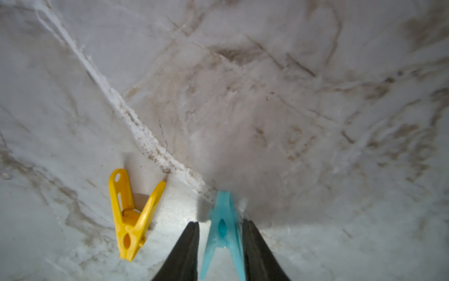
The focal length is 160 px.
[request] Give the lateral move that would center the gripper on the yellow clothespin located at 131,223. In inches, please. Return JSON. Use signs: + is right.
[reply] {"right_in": -2.1}
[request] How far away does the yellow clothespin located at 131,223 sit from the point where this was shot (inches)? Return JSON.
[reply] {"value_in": 3.7}
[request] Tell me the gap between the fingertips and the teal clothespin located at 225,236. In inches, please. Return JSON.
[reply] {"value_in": 0.3}
